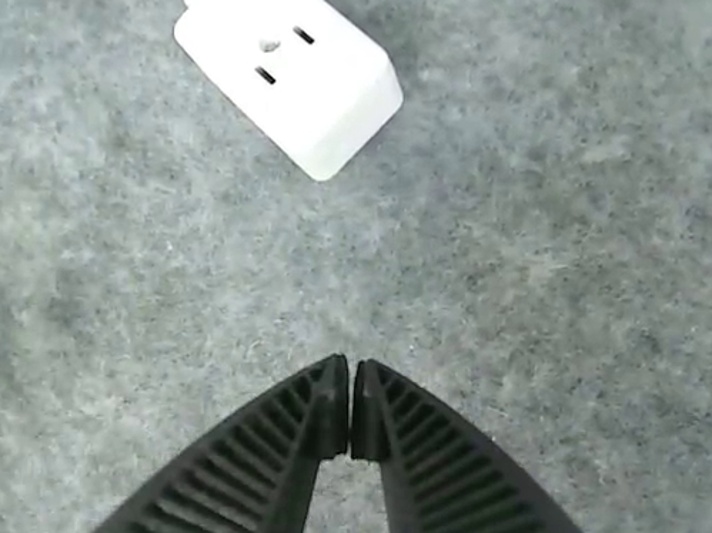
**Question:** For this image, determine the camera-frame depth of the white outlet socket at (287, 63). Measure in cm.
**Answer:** 15 cm

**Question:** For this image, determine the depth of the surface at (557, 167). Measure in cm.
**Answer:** 17 cm

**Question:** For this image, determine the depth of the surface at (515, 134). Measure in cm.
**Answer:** 17 cm

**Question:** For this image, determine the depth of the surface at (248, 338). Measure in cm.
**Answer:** 17 cm

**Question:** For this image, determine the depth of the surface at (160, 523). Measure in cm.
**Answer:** 9 cm

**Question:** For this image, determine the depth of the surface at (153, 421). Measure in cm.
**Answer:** 17 cm

